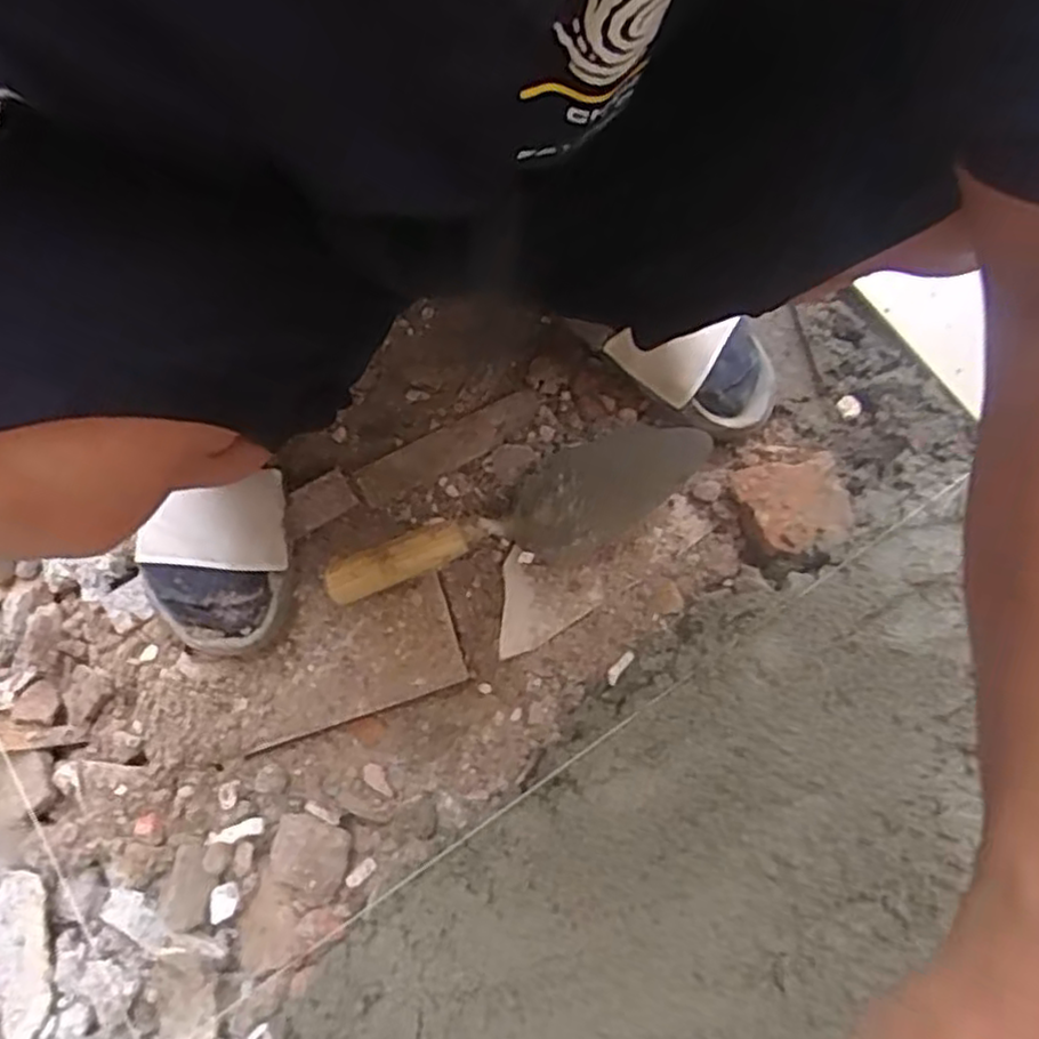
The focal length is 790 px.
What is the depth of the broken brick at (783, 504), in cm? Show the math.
Opposite edges: (729, 493), (849, 493)
Real span ~ 9.4 cm
Span in the image = 849 - 729 = 120 px
Distance from the camera = focal length * real span / span in the image = 790 * 9.4 / 120 = 61.9 cm
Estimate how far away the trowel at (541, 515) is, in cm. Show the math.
Opposite edges: (342, 606), (697, 429)
Real span ~ 30.1 cm
Span in the image = sqrt((697 - 342)**2 + (606 - 429)**2) = 397 px
Distance from the camera = focal length * real span / span in the image = 790 * 30.1 / 397 = 59.9 cm
